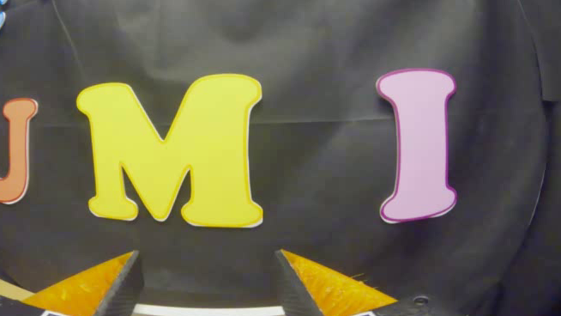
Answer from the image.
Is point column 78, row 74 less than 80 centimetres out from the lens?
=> Yes
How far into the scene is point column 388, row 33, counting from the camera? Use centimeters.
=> 44.3 centimetres
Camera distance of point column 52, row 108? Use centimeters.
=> 41.3 centimetres
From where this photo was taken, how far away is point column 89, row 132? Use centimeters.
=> 43.2 centimetres
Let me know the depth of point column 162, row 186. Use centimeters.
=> 46.3 centimetres
